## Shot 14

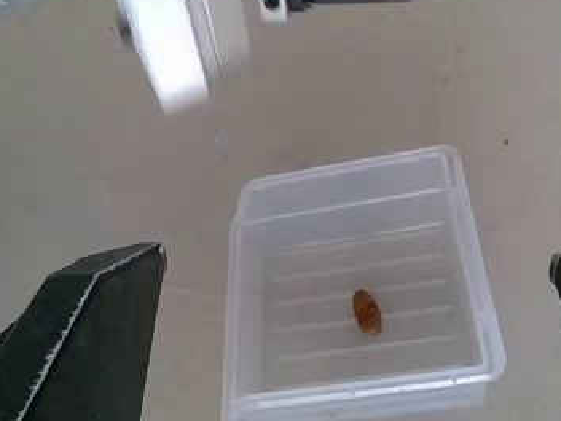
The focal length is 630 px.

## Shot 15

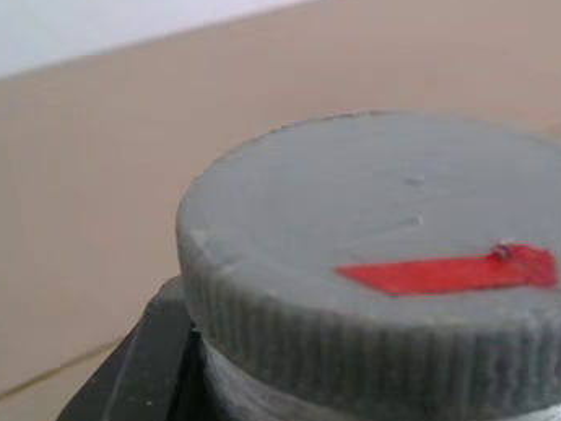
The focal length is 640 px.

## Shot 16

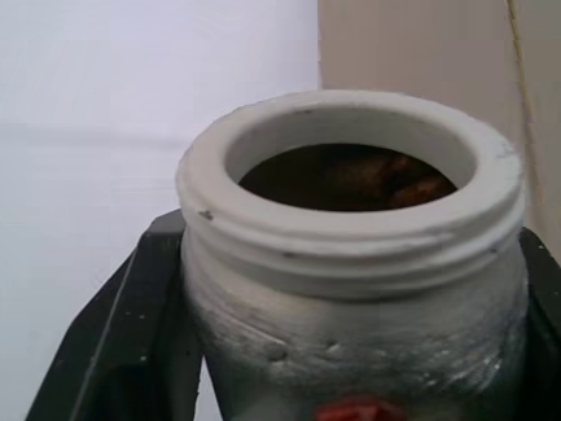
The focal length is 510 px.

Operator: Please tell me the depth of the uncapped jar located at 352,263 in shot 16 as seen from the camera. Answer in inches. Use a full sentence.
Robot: The distance from the camera to the uncapped jar located at 352,263 in shot 16 is 2.1 inches.
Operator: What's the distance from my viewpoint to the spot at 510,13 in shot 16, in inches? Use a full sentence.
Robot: Measured from the camera, the spot at 510,13 in shot 16 is 10.7 inches away.
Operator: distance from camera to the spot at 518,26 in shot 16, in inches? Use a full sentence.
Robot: The image puts the spot at 518,26 in shot 16 at a depth of 10.4 inches.
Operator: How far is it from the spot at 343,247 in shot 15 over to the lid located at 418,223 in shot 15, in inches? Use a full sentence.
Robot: Measured point to point, the spot at 343,247 in shot 15 and the lid located at 418,223 in shot 15 are 0.3 inches apart.
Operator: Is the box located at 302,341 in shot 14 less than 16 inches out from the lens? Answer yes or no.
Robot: yes
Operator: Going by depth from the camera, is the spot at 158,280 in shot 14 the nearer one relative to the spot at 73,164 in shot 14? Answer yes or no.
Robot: yes
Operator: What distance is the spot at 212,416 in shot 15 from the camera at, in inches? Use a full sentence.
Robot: From where the picture was taken, the spot at 212,416 in shot 15 is about 2.9 inches away.
